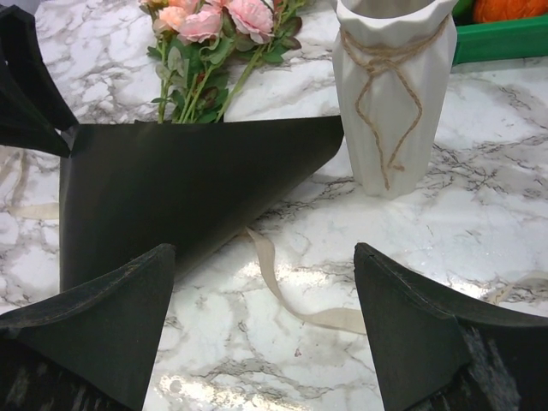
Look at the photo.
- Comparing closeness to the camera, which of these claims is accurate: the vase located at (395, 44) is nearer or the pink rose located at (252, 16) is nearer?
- The vase is nearer
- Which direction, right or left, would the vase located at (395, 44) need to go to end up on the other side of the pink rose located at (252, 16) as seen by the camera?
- Left
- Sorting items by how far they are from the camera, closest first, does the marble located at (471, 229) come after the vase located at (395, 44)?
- Yes
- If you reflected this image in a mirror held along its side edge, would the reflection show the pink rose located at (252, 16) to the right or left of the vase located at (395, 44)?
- Right
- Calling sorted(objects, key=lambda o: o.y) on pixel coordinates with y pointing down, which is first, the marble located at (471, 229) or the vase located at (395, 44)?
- The vase
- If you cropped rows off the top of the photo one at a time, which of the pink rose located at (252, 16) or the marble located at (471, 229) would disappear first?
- The pink rose
